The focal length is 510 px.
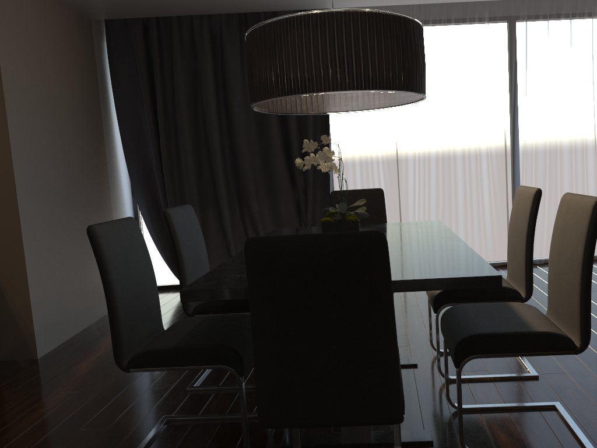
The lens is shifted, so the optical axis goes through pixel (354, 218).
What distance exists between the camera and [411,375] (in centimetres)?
273

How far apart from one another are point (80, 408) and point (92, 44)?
318 cm

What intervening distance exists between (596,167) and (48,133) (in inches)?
191

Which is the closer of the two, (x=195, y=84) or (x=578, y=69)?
(x=195, y=84)

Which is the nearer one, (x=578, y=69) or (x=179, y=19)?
(x=179, y=19)

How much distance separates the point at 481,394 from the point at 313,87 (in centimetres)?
163

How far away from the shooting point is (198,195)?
4.75 metres

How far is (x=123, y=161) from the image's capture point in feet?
16.1

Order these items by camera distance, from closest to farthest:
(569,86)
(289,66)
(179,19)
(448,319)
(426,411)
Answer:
(289,66)
(448,319)
(426,411)
(179,19)
(569,86)

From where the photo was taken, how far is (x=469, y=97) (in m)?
5.09

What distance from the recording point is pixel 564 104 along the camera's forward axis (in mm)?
5130

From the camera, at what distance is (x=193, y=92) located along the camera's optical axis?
4.76 m

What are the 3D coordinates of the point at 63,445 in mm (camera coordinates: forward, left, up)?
(2219, 1263, -982)

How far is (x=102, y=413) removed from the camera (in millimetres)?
2501

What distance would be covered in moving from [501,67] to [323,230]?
372cm

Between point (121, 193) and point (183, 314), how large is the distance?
1.41m

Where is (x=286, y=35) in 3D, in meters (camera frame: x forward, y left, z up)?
(1.98, 0.26, 0.71)

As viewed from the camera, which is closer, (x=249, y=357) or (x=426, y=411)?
(x=249, y=357)

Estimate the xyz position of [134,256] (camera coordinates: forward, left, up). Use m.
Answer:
(2.15, 0.93, -0.16)

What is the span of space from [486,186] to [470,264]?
3497mm

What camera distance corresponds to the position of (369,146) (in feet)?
16.7

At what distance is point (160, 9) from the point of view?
422 centimetres

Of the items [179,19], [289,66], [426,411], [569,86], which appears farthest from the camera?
[569,86]
